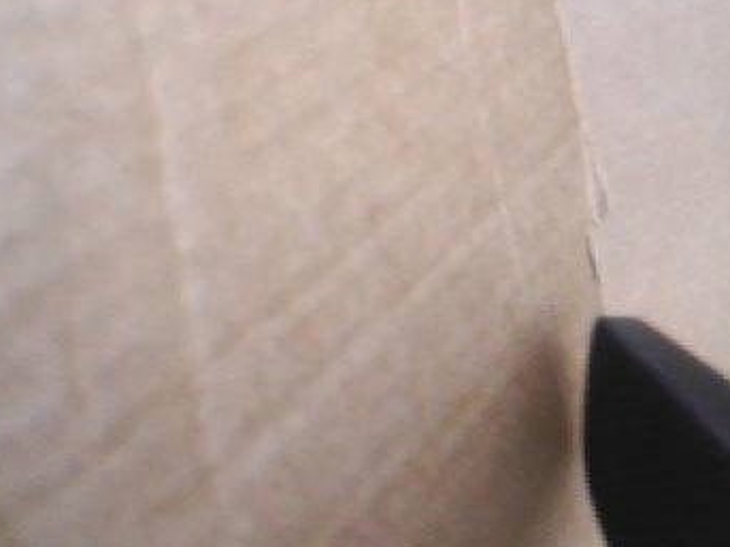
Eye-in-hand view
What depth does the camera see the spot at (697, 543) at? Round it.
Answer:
Approximately 0.10m.
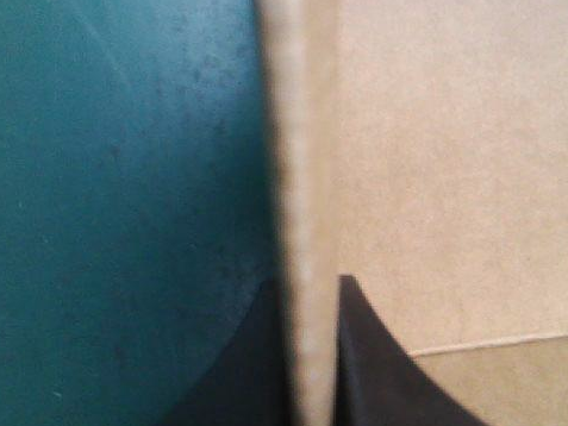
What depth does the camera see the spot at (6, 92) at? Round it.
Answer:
Approximately 0.19m.
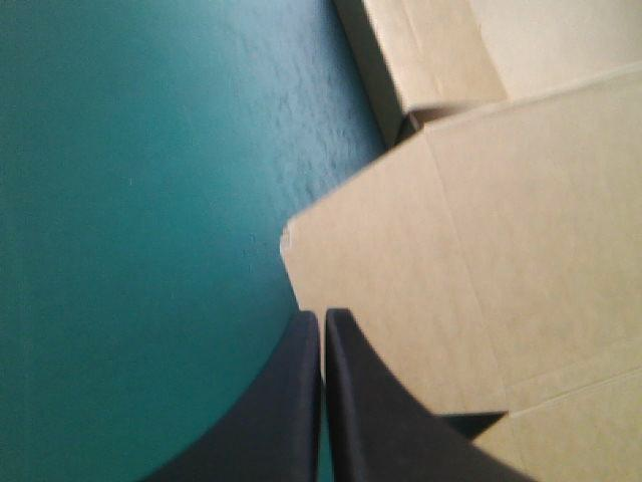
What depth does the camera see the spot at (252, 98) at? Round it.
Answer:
Approximately 0.36m.
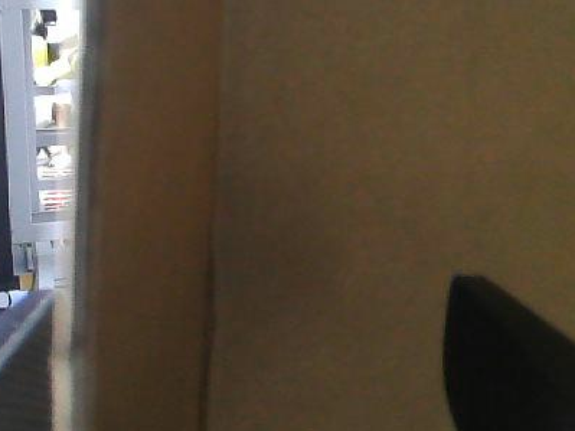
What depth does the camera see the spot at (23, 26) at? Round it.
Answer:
Approximately 1.62m.
